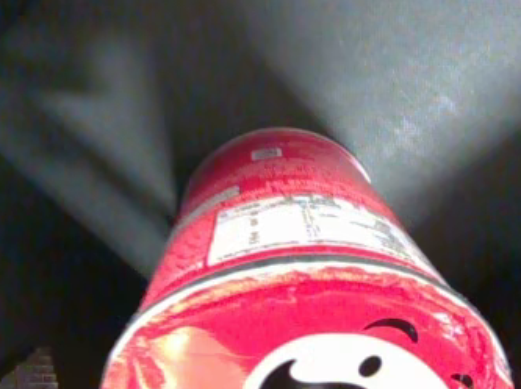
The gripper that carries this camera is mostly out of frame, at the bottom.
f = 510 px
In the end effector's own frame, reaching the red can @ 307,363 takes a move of 0.6 cm to the right, 2.0 cm up and 1.7 cm back.
